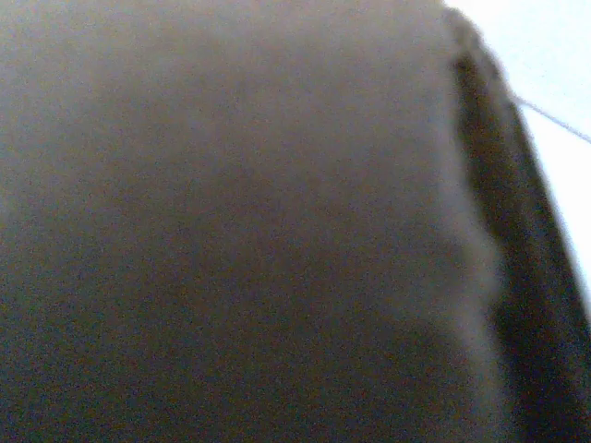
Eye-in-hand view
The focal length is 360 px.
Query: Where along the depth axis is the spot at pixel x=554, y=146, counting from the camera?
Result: 28.5 cm
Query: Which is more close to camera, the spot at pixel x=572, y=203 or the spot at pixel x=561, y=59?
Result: The spot at pixel x=572, y=203
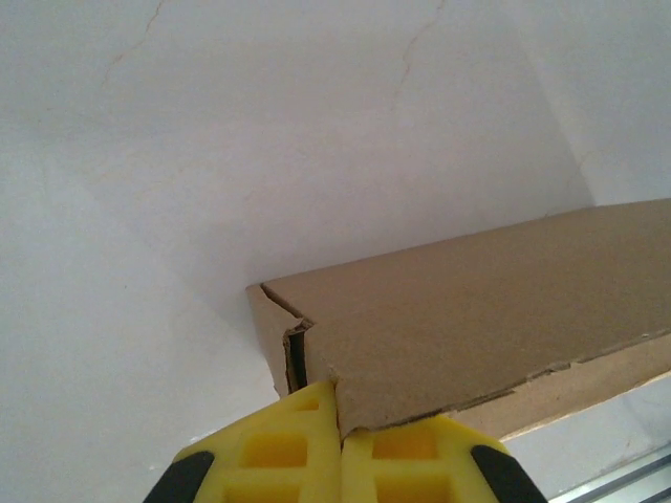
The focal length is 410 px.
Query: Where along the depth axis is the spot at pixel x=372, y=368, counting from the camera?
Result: 9.1 cm
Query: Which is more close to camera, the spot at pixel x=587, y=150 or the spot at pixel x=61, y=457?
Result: The spot at pixel x=61, y=457
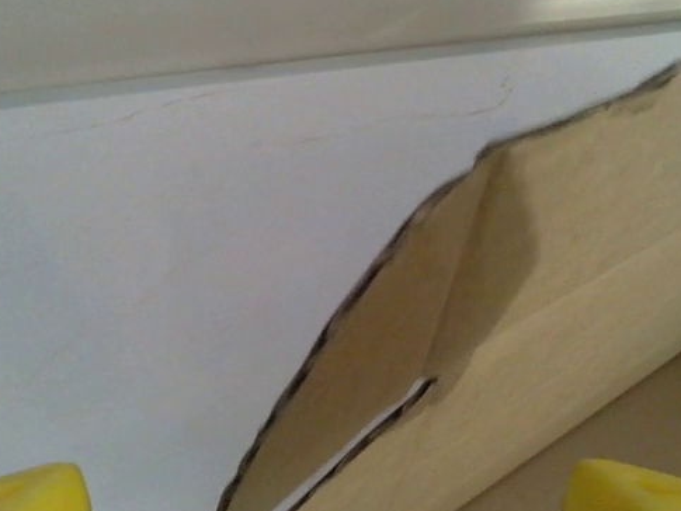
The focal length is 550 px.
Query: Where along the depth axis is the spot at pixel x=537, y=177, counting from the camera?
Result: 6.6 cm
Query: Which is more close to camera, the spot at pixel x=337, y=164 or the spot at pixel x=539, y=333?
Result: The spot at pixel x=539, y=333
